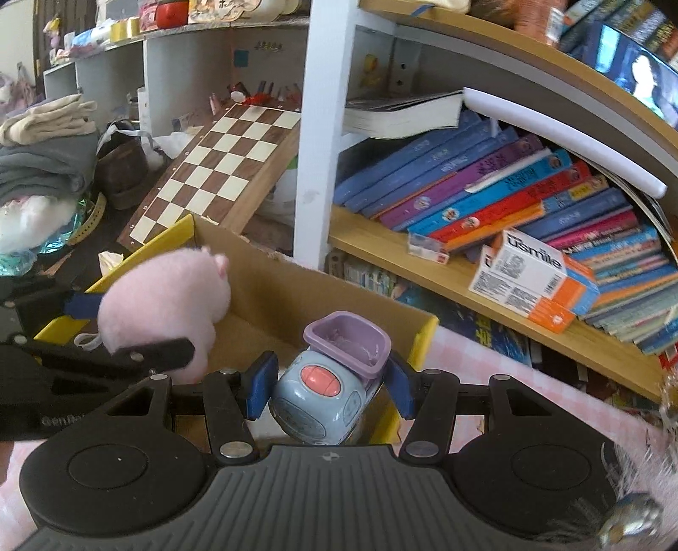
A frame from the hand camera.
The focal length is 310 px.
I'm wondering how far the surface at [291, 343] is from the surface at [225, 401]. No need to be exact. Reply in plain English. ~24 cm
From this vantage point, how far off is the surface at [225, 401]? No need to be exact. Reply in plain English. Estimated at 8 cm.
How far does the surface at [393, 365] lie from the point of view of this shot? No need to be exact. Reply in plain English. About 12 cm.
Which is at less depth: the surface at [238, 346] or the surface at [395, 386]? Reply in plain English. The surface at [395, 386] is nearer the lens.
